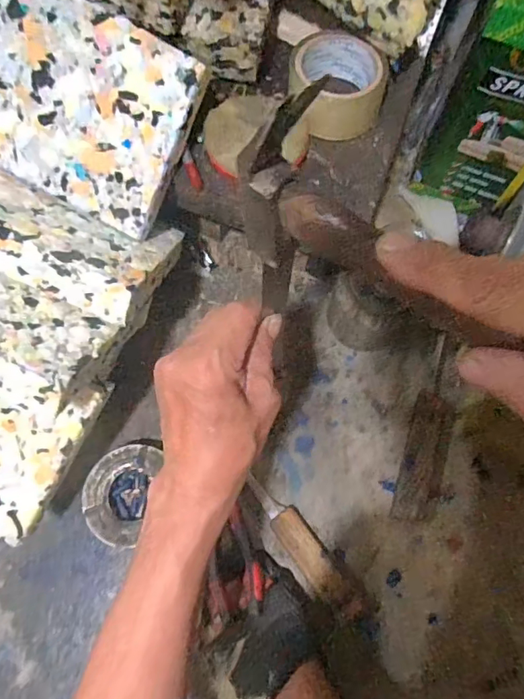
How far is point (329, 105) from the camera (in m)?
0.480
